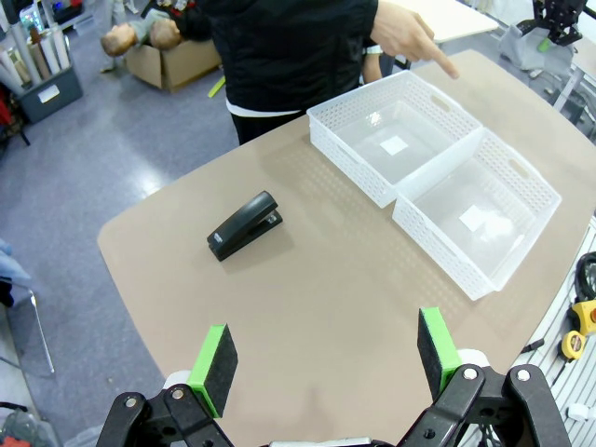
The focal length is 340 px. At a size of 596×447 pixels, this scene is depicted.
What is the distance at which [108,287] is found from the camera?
1377mm

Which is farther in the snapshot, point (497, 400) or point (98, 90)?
point (98, 90)

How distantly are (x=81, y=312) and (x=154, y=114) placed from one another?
134.1 cm

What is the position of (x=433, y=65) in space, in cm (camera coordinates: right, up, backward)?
(37.7, 45.9, -82.4)

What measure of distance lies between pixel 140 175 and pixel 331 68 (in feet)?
4.648

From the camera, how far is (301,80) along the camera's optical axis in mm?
686

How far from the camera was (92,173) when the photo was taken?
173.4 centimetres

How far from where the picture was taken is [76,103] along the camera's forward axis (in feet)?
6.904

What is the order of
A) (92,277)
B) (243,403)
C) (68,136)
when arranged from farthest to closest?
(68,136) > (92,277) > (243,403)

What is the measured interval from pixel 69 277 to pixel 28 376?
0.550 meters

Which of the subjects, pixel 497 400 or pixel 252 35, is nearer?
pixel 497 400

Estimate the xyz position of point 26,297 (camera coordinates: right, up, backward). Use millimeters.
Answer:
(-1399, -352, -1300)

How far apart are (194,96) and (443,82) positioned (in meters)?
1.773

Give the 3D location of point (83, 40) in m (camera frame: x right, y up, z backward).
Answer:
(-2.359, 2.055, -2.731)

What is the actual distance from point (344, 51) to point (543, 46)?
0.427 m

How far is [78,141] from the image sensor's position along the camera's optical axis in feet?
6.169

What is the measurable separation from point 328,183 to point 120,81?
8.059 ft

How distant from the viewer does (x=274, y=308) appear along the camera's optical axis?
0.462 meters

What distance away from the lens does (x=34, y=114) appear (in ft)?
6.351

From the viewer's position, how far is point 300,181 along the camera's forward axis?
580 mm

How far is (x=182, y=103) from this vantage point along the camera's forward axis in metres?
2.052

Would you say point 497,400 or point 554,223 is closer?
point 497,400

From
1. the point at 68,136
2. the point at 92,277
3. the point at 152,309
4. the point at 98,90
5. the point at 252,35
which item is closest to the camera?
the point at 152,309
